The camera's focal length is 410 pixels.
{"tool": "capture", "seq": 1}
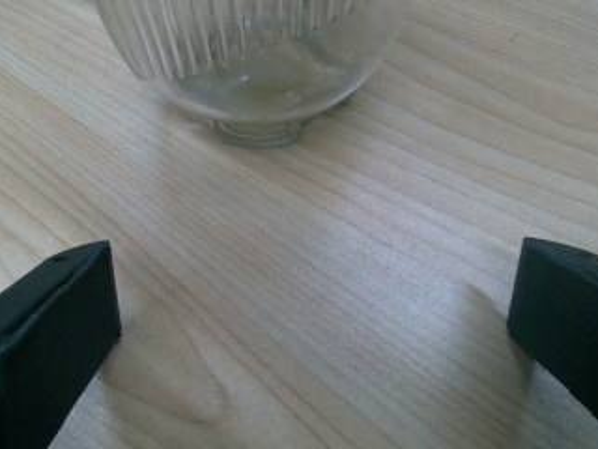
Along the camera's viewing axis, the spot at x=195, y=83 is 3.7 inches out.
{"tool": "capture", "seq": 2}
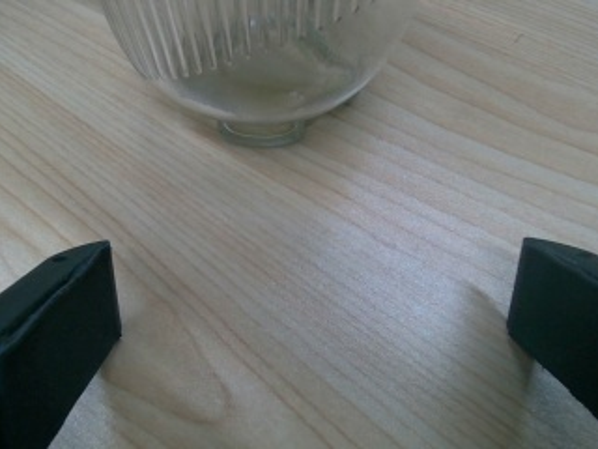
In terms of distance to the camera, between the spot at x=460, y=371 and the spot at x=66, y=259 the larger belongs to the spot at x=460, y=371.
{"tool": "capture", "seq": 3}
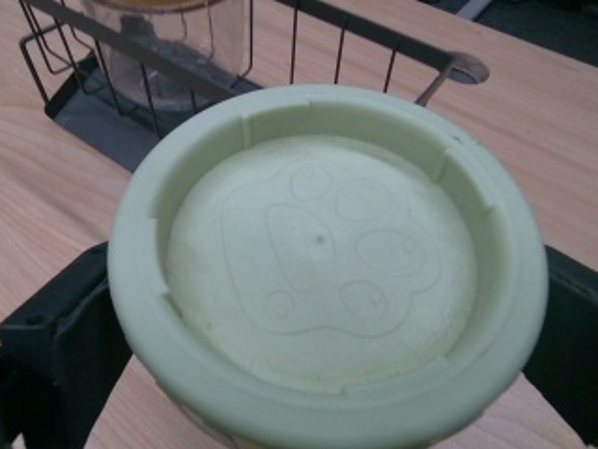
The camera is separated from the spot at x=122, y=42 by 6.9 inches.
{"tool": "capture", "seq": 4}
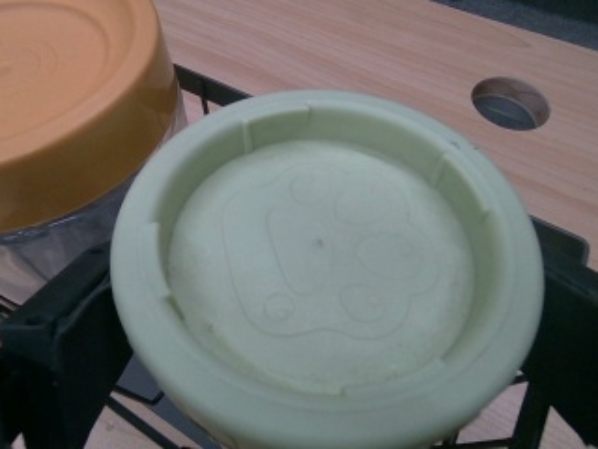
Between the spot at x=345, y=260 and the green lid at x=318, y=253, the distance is 0.2 inches.
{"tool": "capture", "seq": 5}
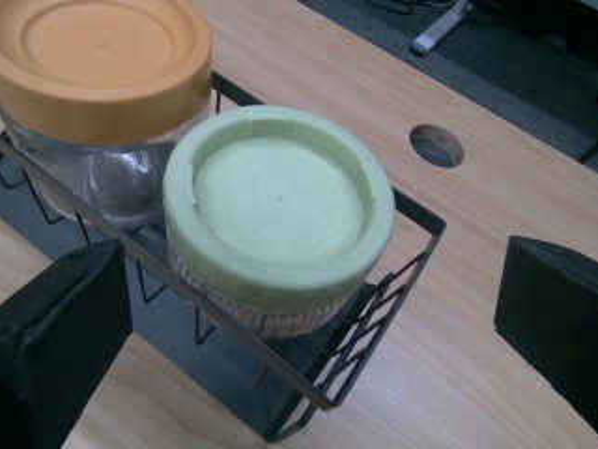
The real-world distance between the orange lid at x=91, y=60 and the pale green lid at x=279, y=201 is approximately 3.2 inches.
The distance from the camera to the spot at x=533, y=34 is 74.4 inches.
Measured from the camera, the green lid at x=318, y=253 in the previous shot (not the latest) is 3.0 inches away.
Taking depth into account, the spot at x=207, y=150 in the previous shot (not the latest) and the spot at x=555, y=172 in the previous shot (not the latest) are 9.5 inches apart.
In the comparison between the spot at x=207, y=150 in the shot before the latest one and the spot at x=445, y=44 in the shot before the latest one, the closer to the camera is the spot at x=207, y=150 in the shot before the latest one.
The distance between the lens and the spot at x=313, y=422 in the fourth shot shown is 2.1 inches.
